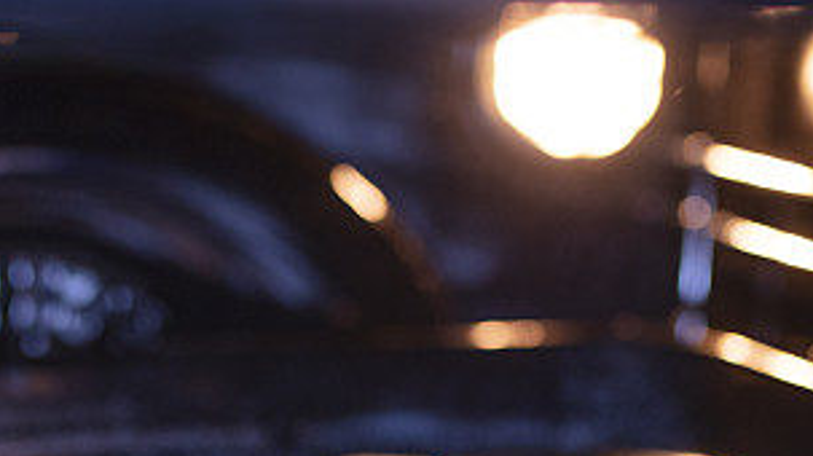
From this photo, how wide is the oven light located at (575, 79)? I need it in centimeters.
Around 5.1 centimetres across.
